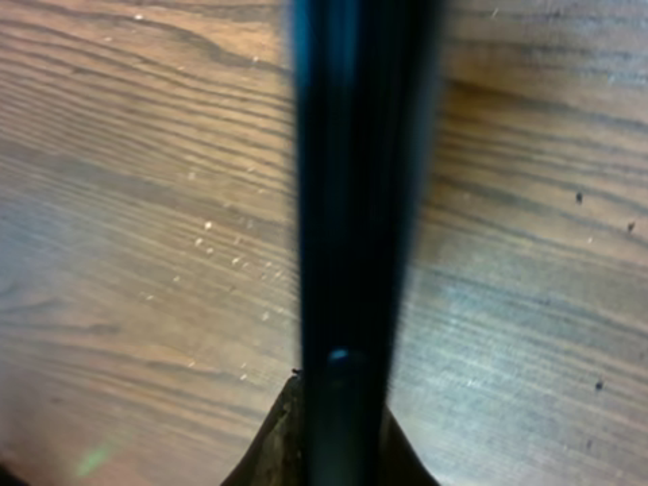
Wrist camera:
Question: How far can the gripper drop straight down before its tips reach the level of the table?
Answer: 8.0 centimetres

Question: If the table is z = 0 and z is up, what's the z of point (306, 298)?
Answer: 0.0 centimetres

